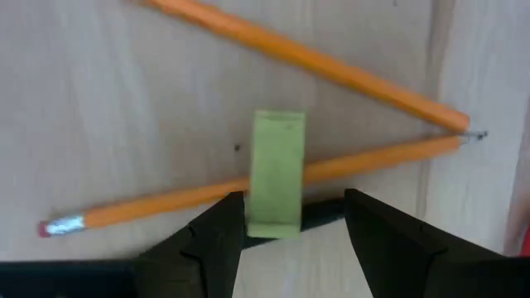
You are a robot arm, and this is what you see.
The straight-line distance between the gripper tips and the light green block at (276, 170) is 0.6 inches.
